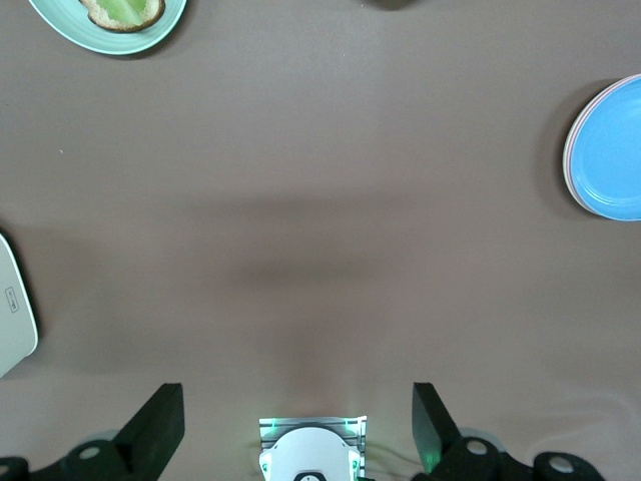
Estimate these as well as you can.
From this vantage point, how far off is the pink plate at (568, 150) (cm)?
That's 54.7 centimetres.
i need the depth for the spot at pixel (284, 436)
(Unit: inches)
I'd say 27.5 inches.
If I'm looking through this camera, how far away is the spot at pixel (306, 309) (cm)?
Around 62.7 centimetres.
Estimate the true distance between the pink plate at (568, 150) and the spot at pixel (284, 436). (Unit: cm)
It comes to 65.5 centimetres.
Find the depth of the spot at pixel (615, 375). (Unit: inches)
27.6 inches.
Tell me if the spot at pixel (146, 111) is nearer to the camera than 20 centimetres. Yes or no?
no
